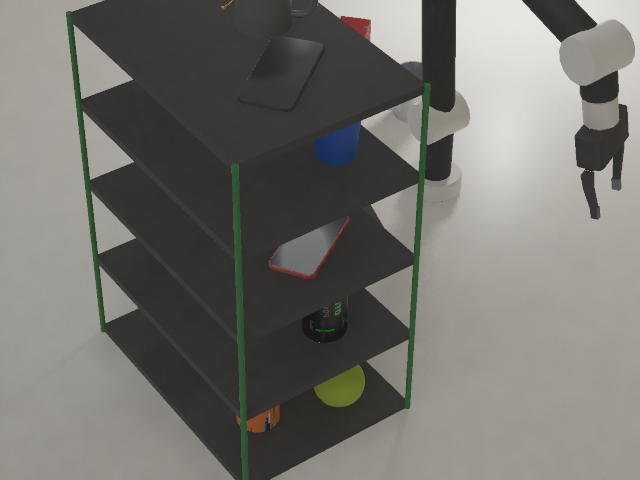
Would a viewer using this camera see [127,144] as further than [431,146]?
No

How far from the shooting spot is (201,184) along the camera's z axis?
2.173 meters

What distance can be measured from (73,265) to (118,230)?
114mm

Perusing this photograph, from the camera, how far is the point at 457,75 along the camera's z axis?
317.2 cm

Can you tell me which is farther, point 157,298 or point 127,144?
point 157,298

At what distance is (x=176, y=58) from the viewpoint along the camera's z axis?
214.0cm

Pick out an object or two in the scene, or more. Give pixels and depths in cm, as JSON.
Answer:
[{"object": "phone", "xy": [308, 250], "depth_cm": 228.5}]

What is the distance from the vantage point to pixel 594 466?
240.0cm

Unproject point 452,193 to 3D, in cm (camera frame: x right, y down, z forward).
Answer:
(23.5, -8.2, 286.6)

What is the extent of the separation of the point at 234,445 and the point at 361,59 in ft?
2.079

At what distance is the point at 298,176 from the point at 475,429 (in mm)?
530

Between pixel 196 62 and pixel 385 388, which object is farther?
pixel 385 388

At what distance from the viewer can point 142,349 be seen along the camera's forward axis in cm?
256.2

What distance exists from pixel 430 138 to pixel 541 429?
1.908ft

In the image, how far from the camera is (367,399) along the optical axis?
8.145ft

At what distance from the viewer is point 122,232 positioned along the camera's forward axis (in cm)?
280.1

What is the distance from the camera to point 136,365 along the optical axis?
8.352ft

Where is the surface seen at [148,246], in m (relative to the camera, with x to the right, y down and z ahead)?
(-0.245, 0.009, 2.308)
